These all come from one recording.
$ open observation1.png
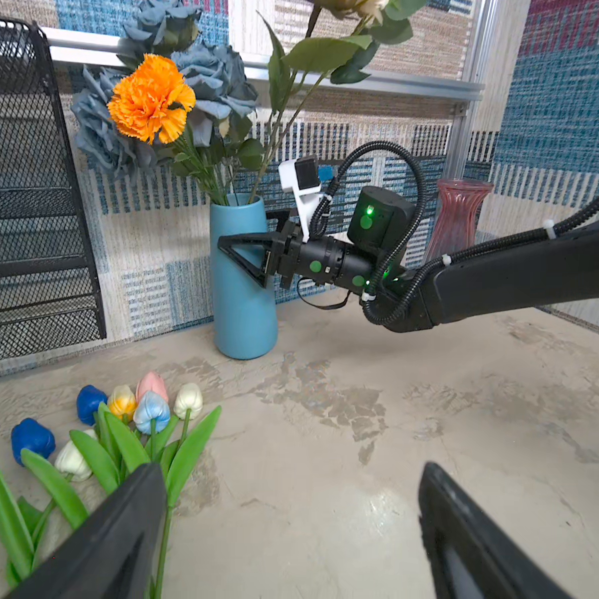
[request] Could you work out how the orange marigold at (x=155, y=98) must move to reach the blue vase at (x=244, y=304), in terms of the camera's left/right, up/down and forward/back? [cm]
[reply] 6.8 cm right, then 19.3 cm down, then 14.7 cm forward
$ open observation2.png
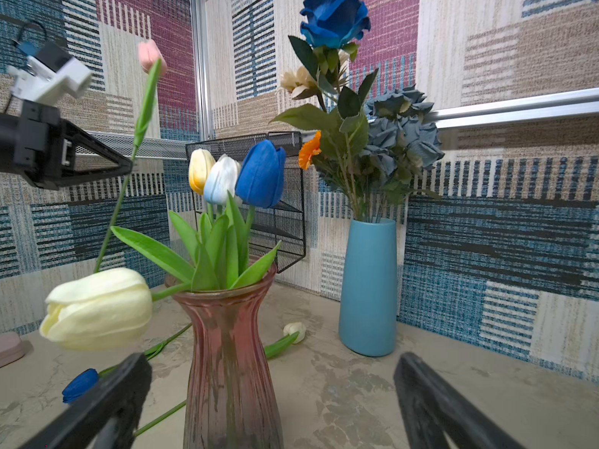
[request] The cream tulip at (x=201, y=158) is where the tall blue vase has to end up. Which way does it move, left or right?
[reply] Left
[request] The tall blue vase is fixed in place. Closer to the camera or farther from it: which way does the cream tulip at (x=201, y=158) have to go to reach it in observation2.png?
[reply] Farther
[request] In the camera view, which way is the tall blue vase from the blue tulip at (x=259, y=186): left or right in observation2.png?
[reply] Right
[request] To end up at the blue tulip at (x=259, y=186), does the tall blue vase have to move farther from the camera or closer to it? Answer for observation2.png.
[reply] Closer
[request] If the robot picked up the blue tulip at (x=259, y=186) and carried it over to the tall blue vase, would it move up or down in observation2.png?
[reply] Down
